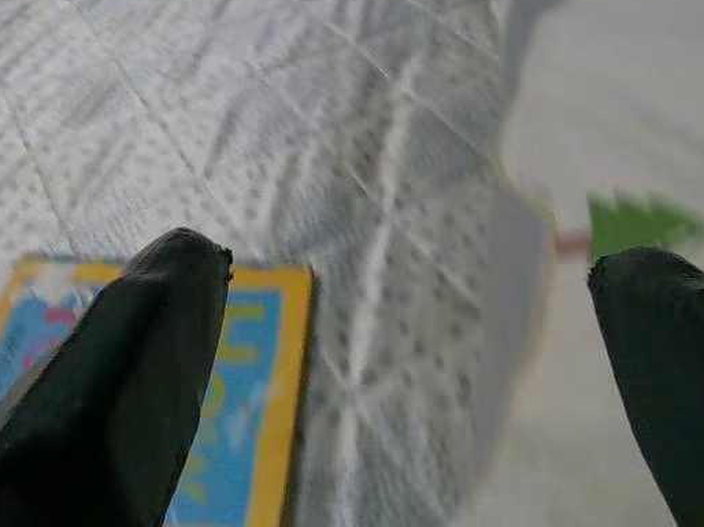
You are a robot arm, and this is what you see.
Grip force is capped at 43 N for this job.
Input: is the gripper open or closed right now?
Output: The gripper is open, with a wide gap between its two fingers.
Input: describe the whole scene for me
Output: Two dark gripper fingers reach in from the bottom left and bottom right over a pale, wrinkled quilted fabric with small dark spots. A blue book-like item with a yellow-orange border lies at the lower left, partly hidden by the left finger. On the right is a whitish surface with a green jagged leaf- or tree-like shape and a bit of reddish brown, and the image is a bit blurry.
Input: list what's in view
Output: two dark gripper fingers, blue book-like item with yellow border, spotted quilted fabric, whitish surface with green shape
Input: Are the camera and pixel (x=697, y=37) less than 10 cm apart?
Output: No
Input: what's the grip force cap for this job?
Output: The grip force cap is 43 N.
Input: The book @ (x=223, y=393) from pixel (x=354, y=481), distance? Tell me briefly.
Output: Estimated: 8.5 cm.
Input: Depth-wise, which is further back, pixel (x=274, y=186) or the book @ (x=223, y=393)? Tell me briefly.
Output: Probably pixel (x=274, y=186).
